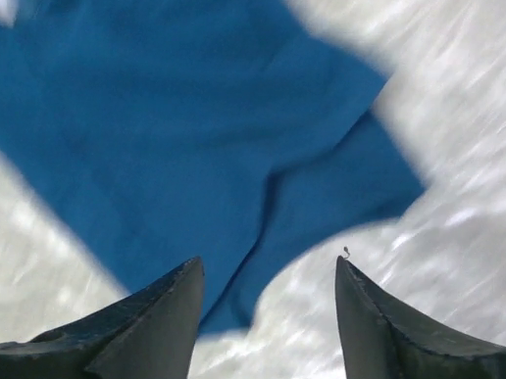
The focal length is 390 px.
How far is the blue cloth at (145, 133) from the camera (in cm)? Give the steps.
Actual size ~ 21.1 cm
Opposite edges: (57, 216), (283, 5)
Size in the image = sqrt((283 - 57)**2 + (216 - 5)**2) = 309 px
Depth = focal length * actual size / size in the image = 390 * 21.1 / 309 = 26.6 cm
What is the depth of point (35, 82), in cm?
23.6
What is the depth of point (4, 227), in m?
0.29
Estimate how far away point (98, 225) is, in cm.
27.6
